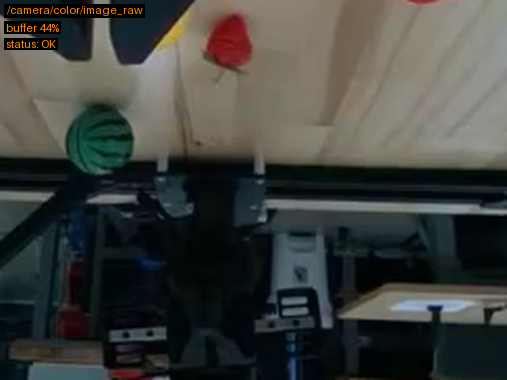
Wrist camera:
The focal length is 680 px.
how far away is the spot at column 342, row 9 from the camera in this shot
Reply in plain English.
It's roughly 45.6 cm from the lens.
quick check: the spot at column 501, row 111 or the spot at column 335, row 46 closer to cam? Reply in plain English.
It's the spot at column 335, row 46.
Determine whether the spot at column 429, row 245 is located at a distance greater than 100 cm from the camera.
yes
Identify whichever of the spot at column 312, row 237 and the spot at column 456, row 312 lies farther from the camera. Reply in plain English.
The spot at column 312, row 237, I'd say.
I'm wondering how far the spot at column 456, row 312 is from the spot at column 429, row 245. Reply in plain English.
That's roughly 26.2 cm.
